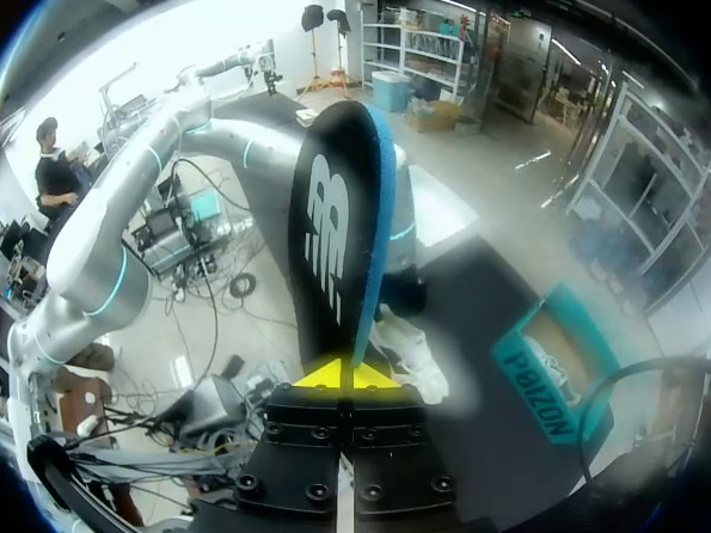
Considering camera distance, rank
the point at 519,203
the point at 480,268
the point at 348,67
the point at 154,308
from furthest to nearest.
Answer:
the point at 348,67
the point at 519,203
the point at 154,308
the point at 480,268

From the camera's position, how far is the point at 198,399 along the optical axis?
0.90 metres

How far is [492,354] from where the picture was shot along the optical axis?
2.032 feet

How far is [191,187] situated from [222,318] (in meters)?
1.86

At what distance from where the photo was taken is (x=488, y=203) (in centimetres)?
220.1

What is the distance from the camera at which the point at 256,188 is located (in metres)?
1.06

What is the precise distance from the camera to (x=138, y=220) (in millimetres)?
2078

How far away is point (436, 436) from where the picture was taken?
0.51m

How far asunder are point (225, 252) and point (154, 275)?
714 mm

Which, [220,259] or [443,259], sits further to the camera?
[220,259]

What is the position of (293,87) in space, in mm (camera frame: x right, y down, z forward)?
(-1184, -3467, 3893)

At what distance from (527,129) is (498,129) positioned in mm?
995

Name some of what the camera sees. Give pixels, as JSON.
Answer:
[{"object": "insole", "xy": [336, 234]}]

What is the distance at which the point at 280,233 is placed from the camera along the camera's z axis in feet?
2.94

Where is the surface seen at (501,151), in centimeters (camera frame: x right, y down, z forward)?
(206.7, -162.9, 286.6)

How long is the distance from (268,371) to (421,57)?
14.537 ft

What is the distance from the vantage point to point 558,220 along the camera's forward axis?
2.10 meters

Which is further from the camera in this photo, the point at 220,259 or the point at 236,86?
the point at 236,86
